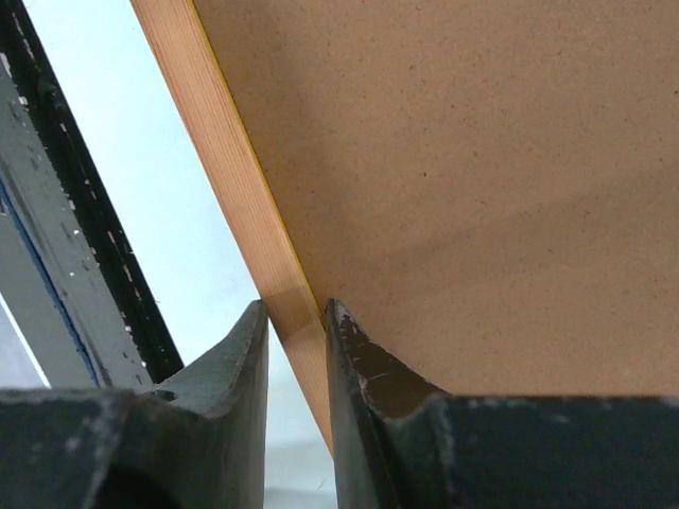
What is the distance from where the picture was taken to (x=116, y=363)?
0.360 m

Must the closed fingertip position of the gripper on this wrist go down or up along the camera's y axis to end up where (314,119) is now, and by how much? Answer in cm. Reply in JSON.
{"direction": "up", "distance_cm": 8.5}

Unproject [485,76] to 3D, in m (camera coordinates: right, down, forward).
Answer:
(0.064, -0.079, 0.209)

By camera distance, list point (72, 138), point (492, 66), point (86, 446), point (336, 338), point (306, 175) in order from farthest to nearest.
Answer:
point (72, 138) > point (306, 175) > point (492, 66) > point (336, 338) > point (86, 446)

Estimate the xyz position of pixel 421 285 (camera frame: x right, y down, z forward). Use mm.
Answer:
(44, 17, 252)

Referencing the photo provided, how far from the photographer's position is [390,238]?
0.802ft

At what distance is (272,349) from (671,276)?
231 mm

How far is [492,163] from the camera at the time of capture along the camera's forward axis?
22.3 centimetres

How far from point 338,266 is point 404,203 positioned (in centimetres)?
5.0

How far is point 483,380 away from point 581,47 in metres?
0.174

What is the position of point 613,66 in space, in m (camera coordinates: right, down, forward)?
(0.115, -0.079, 0.201)

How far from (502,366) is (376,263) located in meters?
0.092

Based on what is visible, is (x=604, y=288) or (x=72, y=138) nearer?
(x=604, y=288)

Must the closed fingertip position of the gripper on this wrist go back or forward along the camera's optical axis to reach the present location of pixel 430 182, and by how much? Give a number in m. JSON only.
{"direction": "forward", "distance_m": 0.082}

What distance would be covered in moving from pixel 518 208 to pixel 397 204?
0.058 meters

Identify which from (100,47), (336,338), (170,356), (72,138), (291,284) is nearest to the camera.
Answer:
(336,338)

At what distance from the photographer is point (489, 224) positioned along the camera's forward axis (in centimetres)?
23.5

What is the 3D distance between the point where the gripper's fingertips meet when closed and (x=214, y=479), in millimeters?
89

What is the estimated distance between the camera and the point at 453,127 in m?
0.219

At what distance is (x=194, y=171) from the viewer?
283mm

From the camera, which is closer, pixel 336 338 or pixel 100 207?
pixel 336 338

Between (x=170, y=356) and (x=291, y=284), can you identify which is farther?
(x=170, y=356)

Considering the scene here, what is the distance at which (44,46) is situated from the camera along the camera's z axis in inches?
10.93

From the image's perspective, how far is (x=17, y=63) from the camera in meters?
0.288

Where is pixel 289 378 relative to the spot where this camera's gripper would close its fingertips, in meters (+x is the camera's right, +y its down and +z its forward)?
(-0.023, 0.070, 0.174)

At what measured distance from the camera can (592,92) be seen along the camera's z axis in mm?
206

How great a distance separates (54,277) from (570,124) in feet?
1.193
